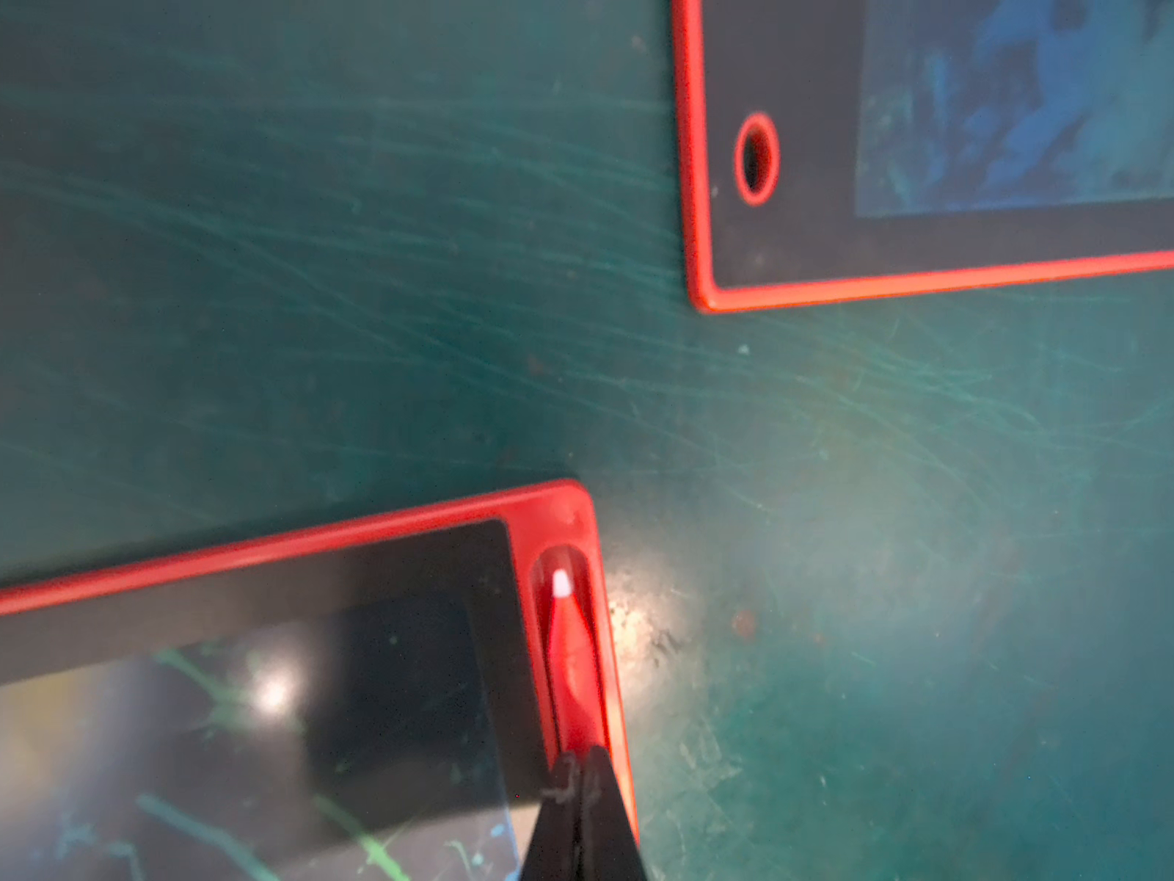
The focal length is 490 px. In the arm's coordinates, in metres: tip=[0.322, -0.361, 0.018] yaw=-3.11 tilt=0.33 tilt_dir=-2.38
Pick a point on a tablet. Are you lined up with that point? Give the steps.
Tablet: at (910, 148)
Going straight down, the gripper lands at: (582, 750)
Offset right in the image ≈ 0.059 m
Offset up in the image ≈ 0.101 m
Image right, in the arm's axes = (cos(yaw), sin(yaw)) = (cos(-3.11), sin(-3.11)) = (-1.000, -0.032)
Image up, in the arm's axes = (-sin(yaw), cos(yaw)) = (0.032, -1.000)
Move = offset right × image right + offset up × image up = 0.059 × (-1.000, -0.032) + 0.101 × (0.032, -1.000) = (-0.056, -0.103) m
Goal = tip + move = (0.322, -0.361) + (-0.056, -0.103) = (0.266, -0.464) m
Length of the move = √((-0.056)² + (-0.103)²) = 0.117 m
Lined up (within 0.02 m)? 0.117 ≥ 0.02, so no
